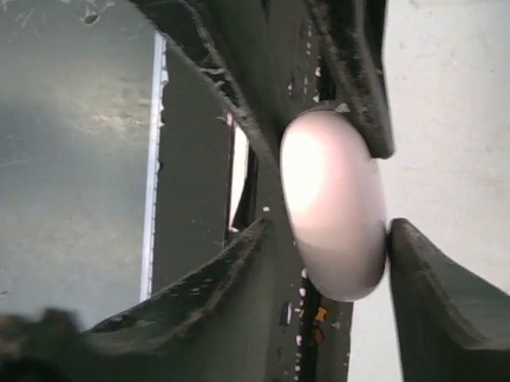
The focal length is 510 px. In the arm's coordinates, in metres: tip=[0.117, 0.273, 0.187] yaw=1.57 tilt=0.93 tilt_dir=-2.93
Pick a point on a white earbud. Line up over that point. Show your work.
White earbud: at (333, 189)
Going straight down, the gripper lands at: (329, 227)
Error right in the picture ≈ 0.009 m
Error up in the picture ≈ 0.012 m
Picture right, in the arm's axes = (cos(yaw), sin(yaw)) = (cos(1.57), sin(1.57)) = (0.001, 1.000)
Picture up, in the arm's axes = (-sin(yaw), cos(yaw)) = (-1.000, 0.001)
Move = error right · picture right + error up · picture up = 0.009 · (0.001, 1.000) + 0.012 · (-1.000, 0.001) = (-0.012, 0.009) m
Target = tip + move = (0.117, 0.273) + (-0.012, 0.009) = (0.105, 0.282) m
Length of the move = √((-0.012)² + 0.009²) = 0.015 m
Lined up before moving (within 0.02 m)? 0.015 < 0.02, so yes
